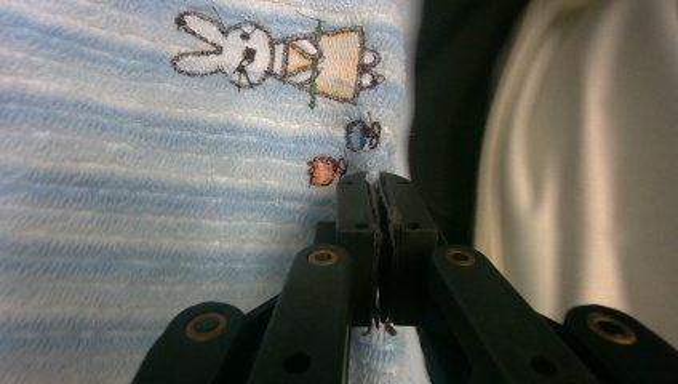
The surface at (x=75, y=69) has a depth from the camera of 9.2cm.
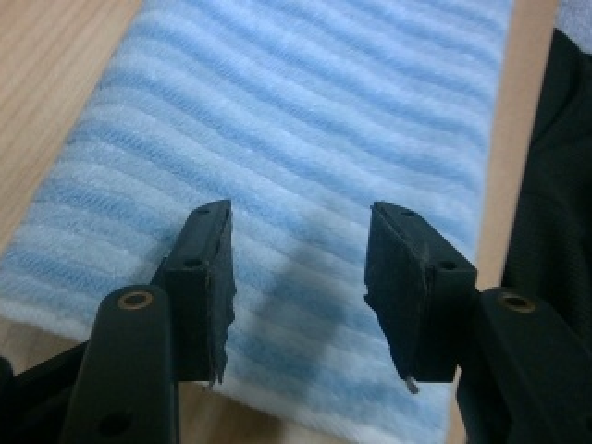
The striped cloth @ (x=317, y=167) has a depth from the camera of 14.7cm.
